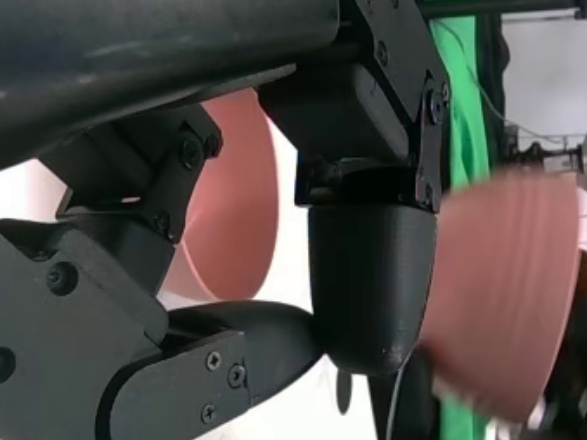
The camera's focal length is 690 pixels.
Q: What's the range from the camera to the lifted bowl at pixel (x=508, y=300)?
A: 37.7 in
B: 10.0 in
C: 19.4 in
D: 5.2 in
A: B
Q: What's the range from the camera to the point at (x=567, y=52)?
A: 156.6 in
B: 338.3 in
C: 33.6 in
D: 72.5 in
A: D
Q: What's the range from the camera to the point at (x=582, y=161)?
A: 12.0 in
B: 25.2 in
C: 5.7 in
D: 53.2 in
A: D
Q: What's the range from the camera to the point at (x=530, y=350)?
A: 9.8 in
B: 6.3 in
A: A
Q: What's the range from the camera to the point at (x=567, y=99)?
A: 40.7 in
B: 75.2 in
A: B
